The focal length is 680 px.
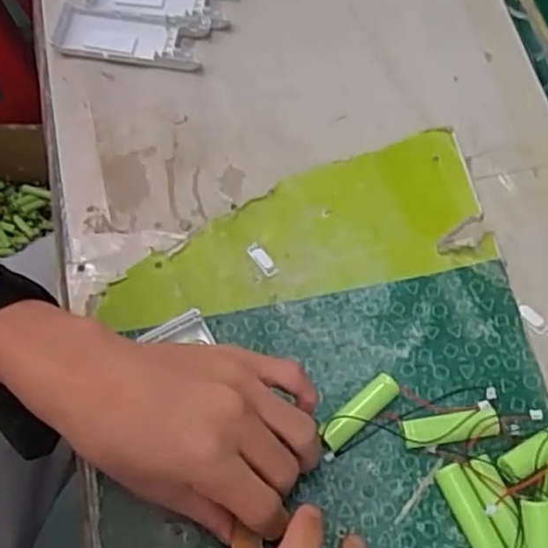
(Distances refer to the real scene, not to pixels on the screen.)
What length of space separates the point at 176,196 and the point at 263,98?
3.64 inches

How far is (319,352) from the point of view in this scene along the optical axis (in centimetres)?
38.4

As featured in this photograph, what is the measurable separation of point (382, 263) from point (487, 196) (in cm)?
7.9

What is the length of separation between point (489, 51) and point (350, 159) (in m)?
0.130

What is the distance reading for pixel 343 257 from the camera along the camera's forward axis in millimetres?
405

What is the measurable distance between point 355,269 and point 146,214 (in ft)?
0.435

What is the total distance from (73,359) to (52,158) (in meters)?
0.173

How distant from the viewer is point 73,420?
30.7 cm

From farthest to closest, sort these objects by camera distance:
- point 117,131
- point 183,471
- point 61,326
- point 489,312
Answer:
1. point 117,131
2. point 489,312
3. point 61,326
4. point 183,471

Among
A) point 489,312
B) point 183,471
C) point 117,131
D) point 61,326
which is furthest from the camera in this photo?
point 117,131

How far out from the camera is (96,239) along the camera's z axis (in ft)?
1.352

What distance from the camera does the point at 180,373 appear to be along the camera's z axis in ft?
0.995

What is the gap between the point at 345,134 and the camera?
438 millimetres

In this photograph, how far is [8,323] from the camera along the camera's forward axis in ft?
1.079

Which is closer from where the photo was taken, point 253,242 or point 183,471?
point 183,471

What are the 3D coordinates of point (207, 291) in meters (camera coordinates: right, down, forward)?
(-0.039, 0.010, 0.395)

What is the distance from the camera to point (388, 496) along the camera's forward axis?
1.160ft

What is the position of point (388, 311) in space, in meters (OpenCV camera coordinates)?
(0.066, 0.021, 0.392)

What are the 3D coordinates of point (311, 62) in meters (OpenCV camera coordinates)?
(0.025, -0.145, 0.460)

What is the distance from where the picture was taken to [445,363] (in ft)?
1.244

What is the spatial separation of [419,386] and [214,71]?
0.819 feet

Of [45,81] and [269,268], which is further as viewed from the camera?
[45,81]

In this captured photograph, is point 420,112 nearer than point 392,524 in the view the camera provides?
No
